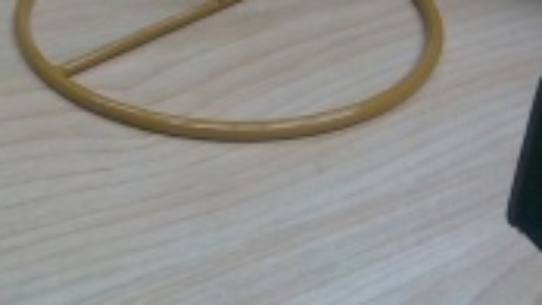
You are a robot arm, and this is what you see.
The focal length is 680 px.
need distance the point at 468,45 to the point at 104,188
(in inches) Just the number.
5.7
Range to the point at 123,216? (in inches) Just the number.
7.0
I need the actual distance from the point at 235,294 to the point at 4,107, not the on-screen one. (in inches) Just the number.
3.9
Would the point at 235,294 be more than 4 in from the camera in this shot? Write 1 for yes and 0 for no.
1
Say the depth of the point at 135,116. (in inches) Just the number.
8.0
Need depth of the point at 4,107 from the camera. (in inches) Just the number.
8.1
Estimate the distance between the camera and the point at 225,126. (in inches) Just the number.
8.1
